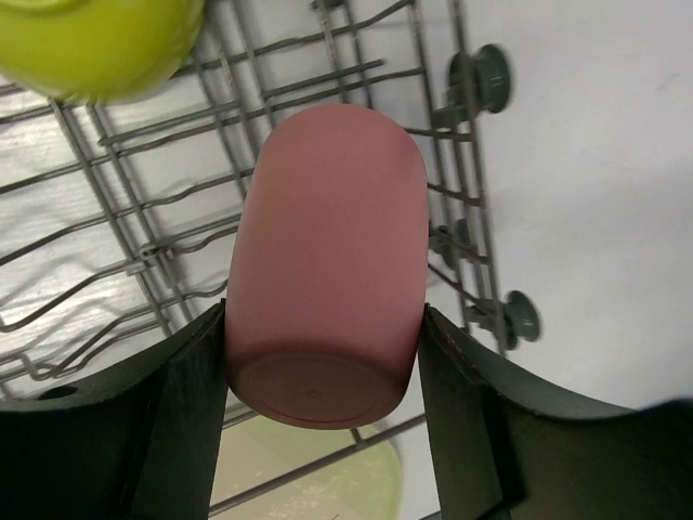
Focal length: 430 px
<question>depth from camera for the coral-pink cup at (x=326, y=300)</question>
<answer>0.116 m.</answer>
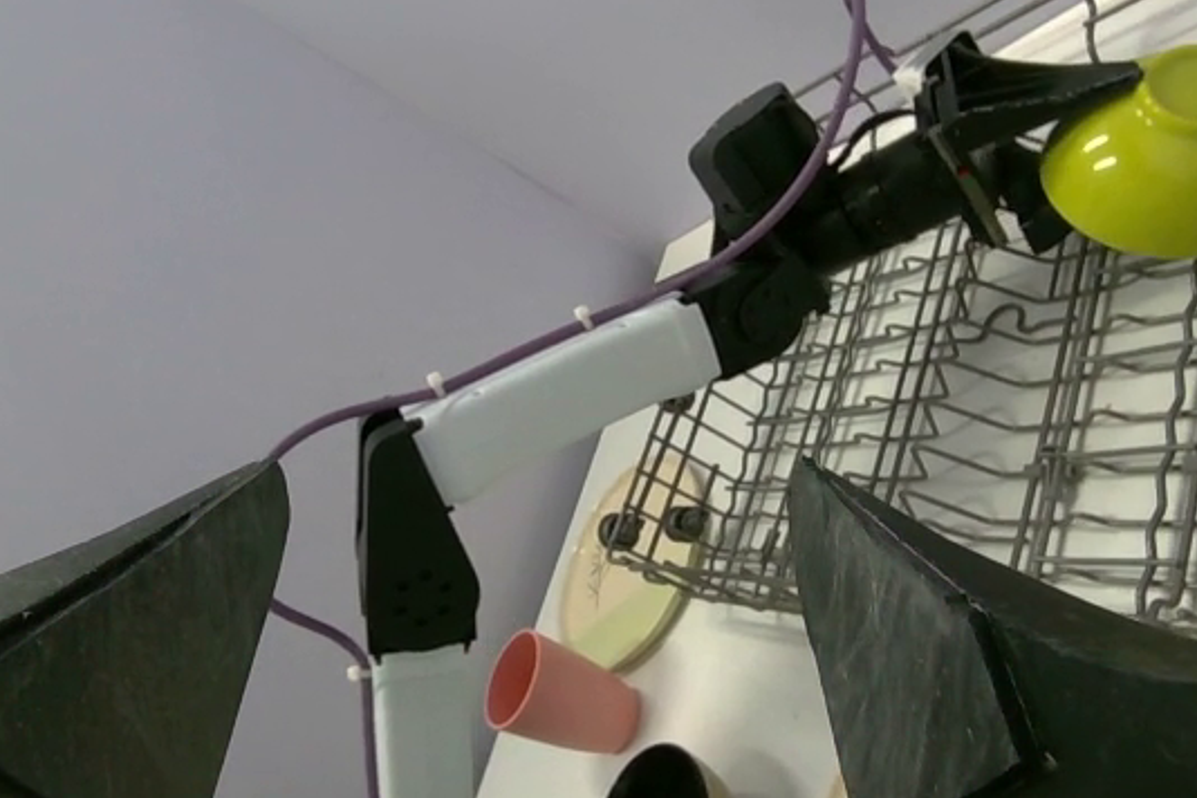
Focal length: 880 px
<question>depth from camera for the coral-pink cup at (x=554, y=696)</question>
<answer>0.656 m.</answer>
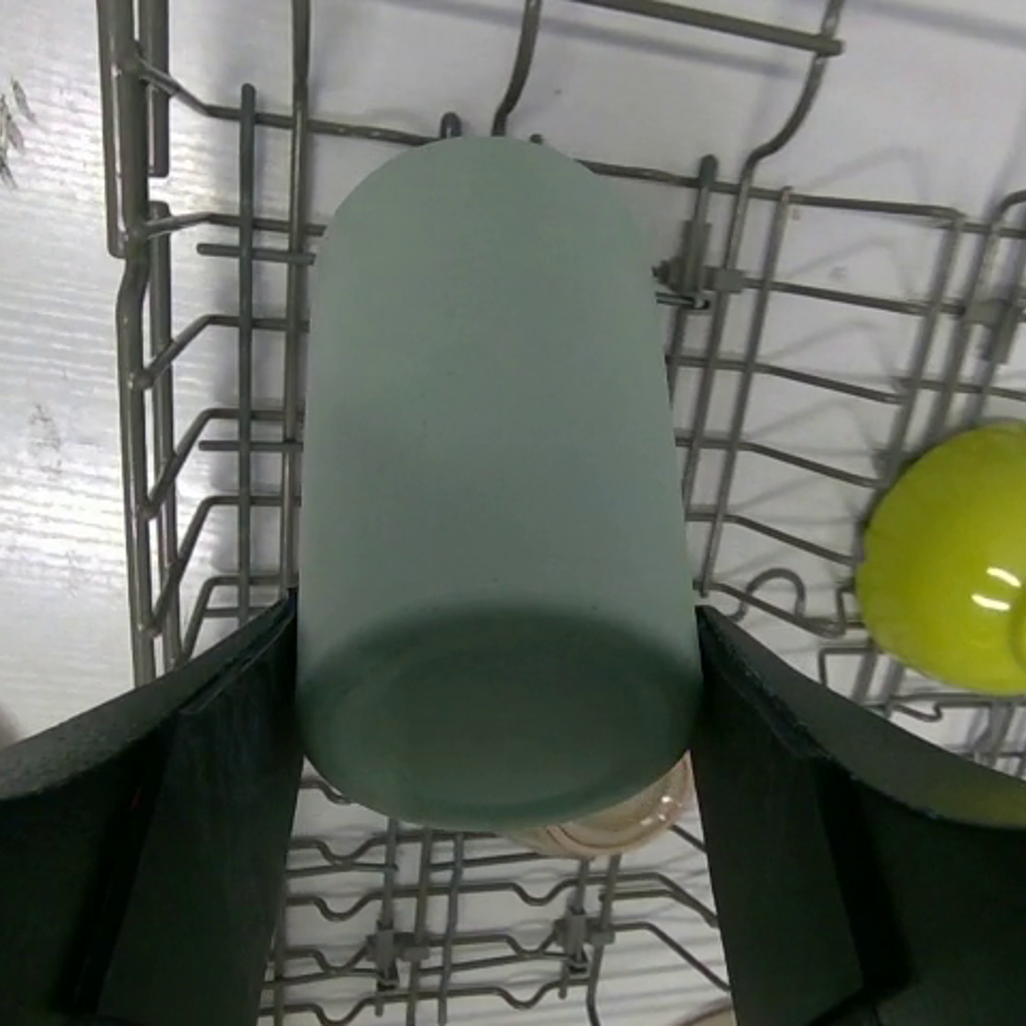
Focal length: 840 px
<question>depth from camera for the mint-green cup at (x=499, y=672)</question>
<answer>0.115 m.</answer>
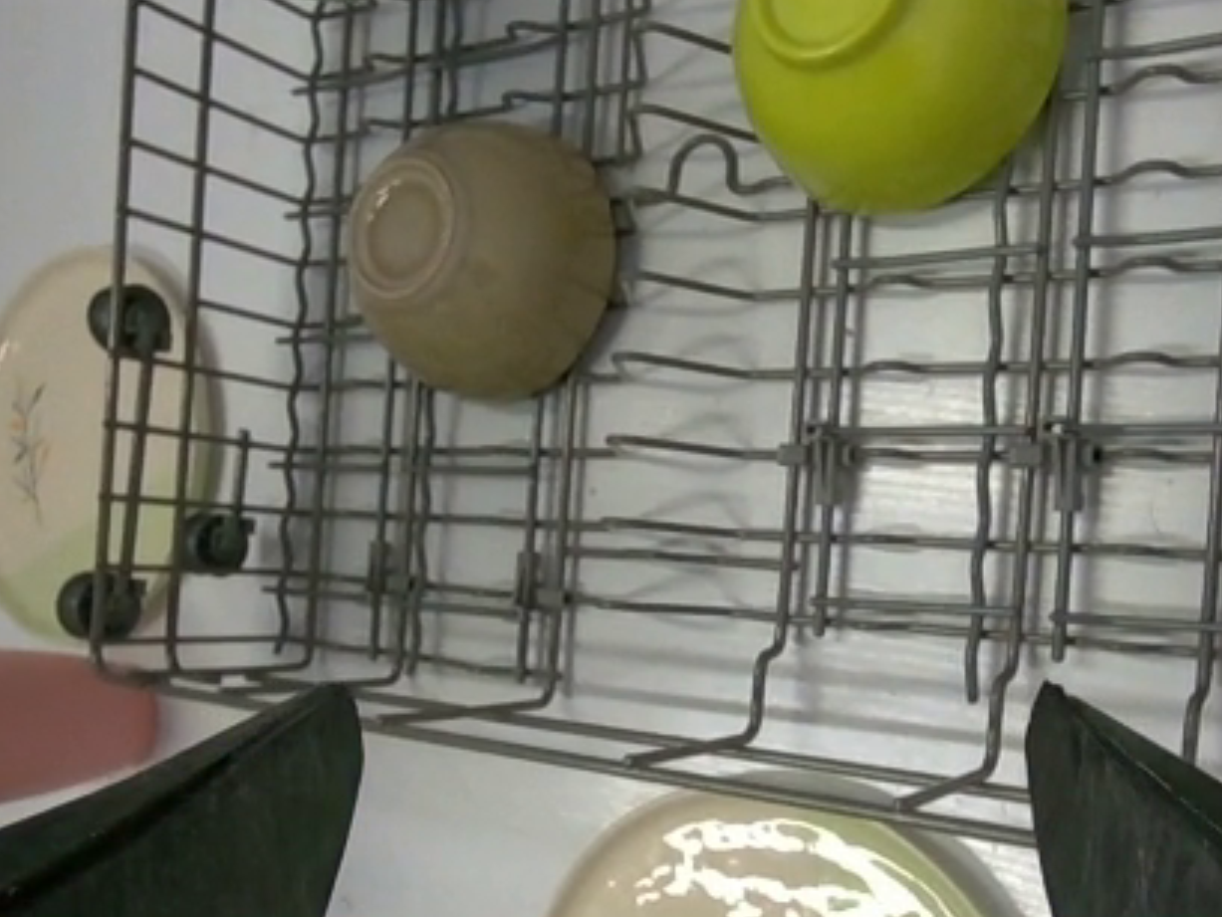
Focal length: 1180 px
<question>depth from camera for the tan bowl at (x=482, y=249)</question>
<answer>0.418 m.</answer>
